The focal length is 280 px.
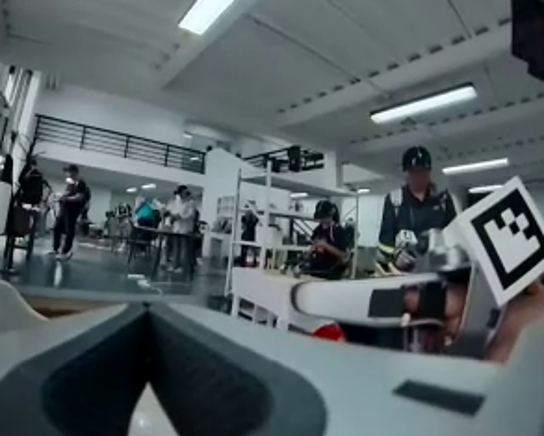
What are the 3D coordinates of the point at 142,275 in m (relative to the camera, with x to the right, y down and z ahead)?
(-1.765, 0.879, 3.708)

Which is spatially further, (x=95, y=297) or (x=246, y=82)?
(x=246, y=82)

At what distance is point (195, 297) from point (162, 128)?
2.882 metres

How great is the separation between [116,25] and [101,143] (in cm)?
245.5

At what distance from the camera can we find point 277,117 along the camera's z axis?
404.9 cm

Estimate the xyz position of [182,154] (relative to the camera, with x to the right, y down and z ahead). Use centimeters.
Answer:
(-153.2, -111.7, 475.4)

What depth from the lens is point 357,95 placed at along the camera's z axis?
10.777 feet

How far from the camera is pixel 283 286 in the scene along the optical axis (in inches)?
96.89

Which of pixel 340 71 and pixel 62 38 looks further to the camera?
pixel 340 71

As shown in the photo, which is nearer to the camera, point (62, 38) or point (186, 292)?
point (62, 38)

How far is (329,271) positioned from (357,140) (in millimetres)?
2821

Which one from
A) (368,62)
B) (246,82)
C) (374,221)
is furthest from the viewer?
(374,221)

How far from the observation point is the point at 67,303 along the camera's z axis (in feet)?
7.009

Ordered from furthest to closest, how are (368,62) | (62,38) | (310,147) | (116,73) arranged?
(310,147) > (368,62) > (116,73) > (62,38)

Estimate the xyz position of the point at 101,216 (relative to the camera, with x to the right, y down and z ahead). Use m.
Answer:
(-2.814, 0.047, 4.145)

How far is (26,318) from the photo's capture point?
2.803ft

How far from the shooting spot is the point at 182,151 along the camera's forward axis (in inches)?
189.50

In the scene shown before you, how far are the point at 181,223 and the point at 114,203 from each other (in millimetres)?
1391

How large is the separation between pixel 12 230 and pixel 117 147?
7.678ft

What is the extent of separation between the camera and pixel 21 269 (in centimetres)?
238.5

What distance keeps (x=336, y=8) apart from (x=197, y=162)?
365.0cm

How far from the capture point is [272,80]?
312.1 cm

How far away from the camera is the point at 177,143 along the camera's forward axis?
4604 mm
